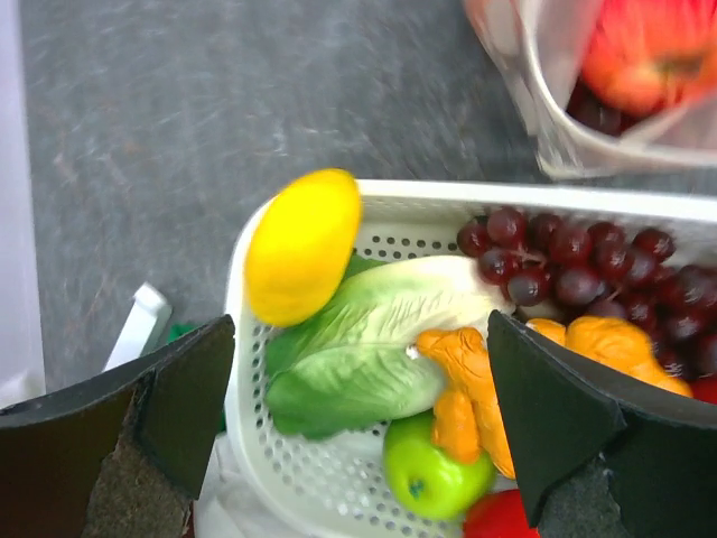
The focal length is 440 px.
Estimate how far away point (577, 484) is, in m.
0.09
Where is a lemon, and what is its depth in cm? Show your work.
Pixel: (305, 235)
Opposite edges: (257, 227), (346, 263)
Size in the image = √((346 − 257)² + (263 − 227)²) = 96 px
Physical size ≈ 5.3 cm
Distance from the camera = focal length × physical size ÷ size in the image = 440 × 5.3 ÷ 96 = 24.3 cm
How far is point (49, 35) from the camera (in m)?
0.43
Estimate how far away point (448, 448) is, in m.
0.25
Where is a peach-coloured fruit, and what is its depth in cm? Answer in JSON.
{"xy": [651, 58], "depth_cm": 16.9}
